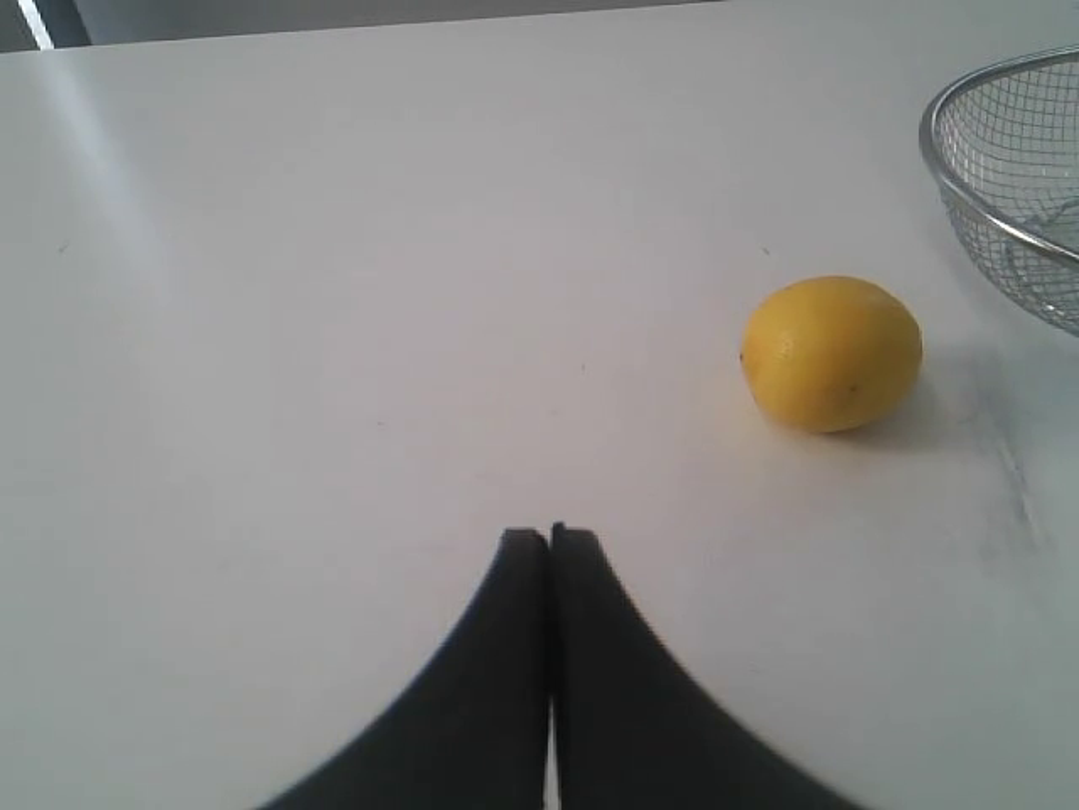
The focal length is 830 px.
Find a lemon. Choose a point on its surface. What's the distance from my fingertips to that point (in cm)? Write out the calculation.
Where the fingertips would meet: pixel (548, 588), depth ≈ 12.0 cm
Lemon: pixel (833, 351), depth ≈ 27.4 cm
Ahead = object depth − fingertip depth = 27.4 − 12.0 = 15.4 cm
Right of the fingertips ≈ 9.6 cm
Down from the fingertips ≈ -3.7 cm
Straight-line distance = √(ahead² + right² + down²) = √(15.4² + 9.6² + (-3.7)²) = 18.5 cm
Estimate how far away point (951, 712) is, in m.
0.23
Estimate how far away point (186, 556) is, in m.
0.28
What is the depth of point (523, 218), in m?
0.44
